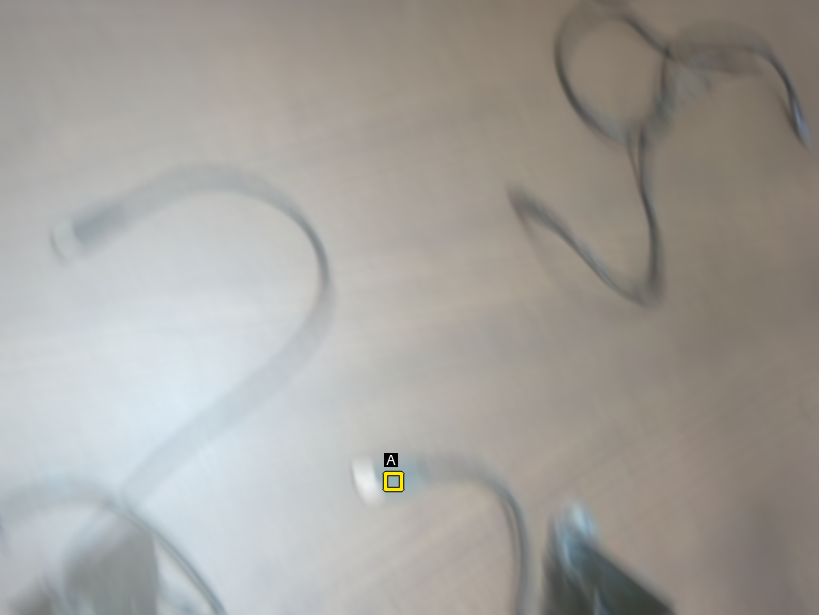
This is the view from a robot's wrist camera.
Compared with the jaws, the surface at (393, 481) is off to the right.
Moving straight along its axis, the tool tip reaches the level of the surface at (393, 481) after 27.8 centimeters.
